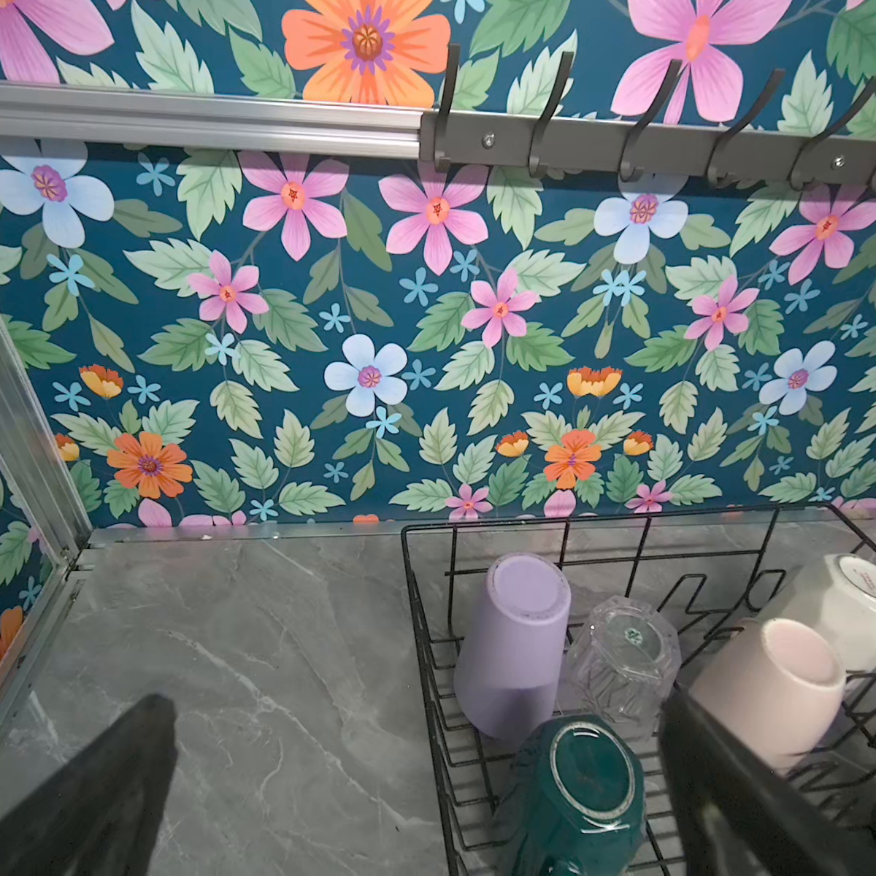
Question: Which of the green mug at (x=571, y=813) or the lilac tumbler sits with a smaller gap to the image's upper border?
Answer: the lilac tumbler

Question: With pixel columns counted from the left edge, is the green mug at (x=571, y=813)'s column minus the centre column positive or negative?
Answer: positive

Question: For an observer way out past the white mug at (x=844, y=594) and the green mug at (x=571, y=813), facing the camera, which would be the foreground object, the green mug at (x=571, y=813) or the white mug at (x=844, y=594)?
Answer: the white mug

Question: Does dragging the white mug at (x=844, y=594) leftward take it away from the middle of the image?
Answer: no

Question: When handing tools across in bottom-to-top image order, which of the lilac tumbler or the green mug at (x=571, y=813) passes over last?
Answer: the lilac tumbler

Question: Suppose a toss meant for the white mug at (x=844, y=594) hit the lilac tumbler instead. Did it go wide to the left or right of the target, as seen by the camera?
Answer: left

